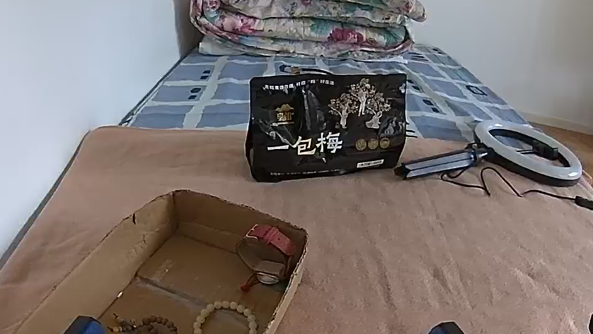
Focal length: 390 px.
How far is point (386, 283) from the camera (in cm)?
39.6
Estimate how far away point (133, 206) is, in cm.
49.7
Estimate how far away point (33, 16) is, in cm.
42.7
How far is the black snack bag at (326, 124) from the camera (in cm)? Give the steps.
Physical span: about 14.7 cm
Edges: (326, 72), (326, 175)
Span in the image = 175 - 72 = 103 px
Distance from the camera = focal length * physical span / span in the image = 390 * 14.7 / 103 = 55.7 cm
